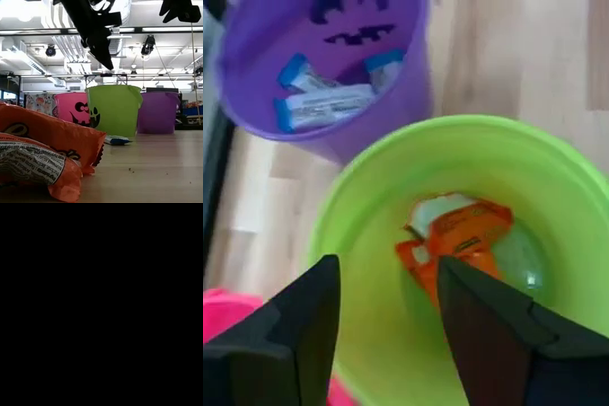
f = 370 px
**Question:** How far is the green cup near (489,182) from where the picture was taken, in inches? Round it. Return JSON.
**Answer:** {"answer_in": 9}

**Question:** lateral offset of the green cup near (489,182) from the gripper fingers, in inches? Round it. Return JSON. Positive means right.
**Answer:** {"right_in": 3}

